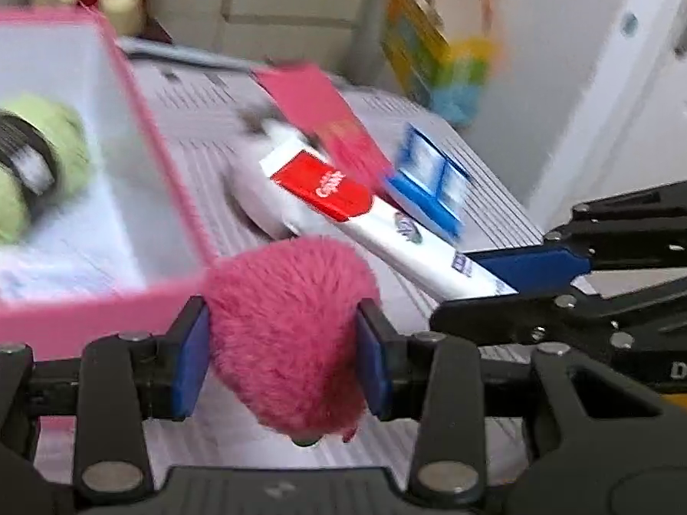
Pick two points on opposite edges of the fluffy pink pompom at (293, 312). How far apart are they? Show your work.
Actual span ≈ 6.1 cm
Opposite edges: (286, 238), (307, 446)
Apparent span = sqrt((307 - 286)^2 + (446 - 238)^2) = 209 px
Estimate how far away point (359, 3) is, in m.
1.317
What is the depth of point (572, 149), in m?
0.841
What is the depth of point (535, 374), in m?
0.089
